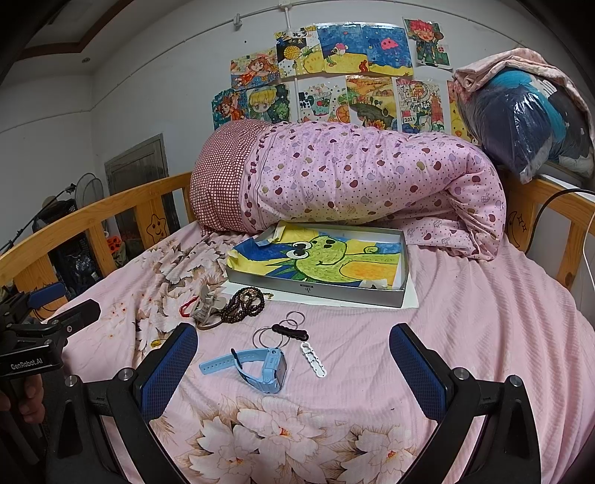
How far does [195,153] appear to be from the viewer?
4.304 ft

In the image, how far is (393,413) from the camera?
0.181 meters

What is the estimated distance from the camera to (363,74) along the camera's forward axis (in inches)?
34.61

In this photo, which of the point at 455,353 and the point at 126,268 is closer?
the point at 455,353

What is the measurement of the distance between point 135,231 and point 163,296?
185.0 cm

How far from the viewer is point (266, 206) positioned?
577mm

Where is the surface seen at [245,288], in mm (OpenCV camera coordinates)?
(-90, 55, 424)

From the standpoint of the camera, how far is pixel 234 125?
0.737m

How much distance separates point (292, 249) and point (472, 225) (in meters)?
0.444

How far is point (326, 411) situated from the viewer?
0.201 meters

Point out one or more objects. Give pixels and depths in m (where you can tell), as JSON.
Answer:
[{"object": "black clip", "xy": [283, 332], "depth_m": 0.322}, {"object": "grey tray", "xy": [315, 291], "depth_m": 0.388}, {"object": "blue watch", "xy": [258, 365]}]

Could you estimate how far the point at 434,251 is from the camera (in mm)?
467

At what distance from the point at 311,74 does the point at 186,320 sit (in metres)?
1.286

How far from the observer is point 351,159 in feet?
1.634

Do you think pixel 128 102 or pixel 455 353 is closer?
pixel 455 353

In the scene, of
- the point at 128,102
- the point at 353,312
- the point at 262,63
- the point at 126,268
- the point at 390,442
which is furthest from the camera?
the point at 128,102

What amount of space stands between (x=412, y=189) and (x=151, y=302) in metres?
0.605

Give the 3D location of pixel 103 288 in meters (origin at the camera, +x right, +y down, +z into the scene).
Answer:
(-0.463, 0.071, 0.412)
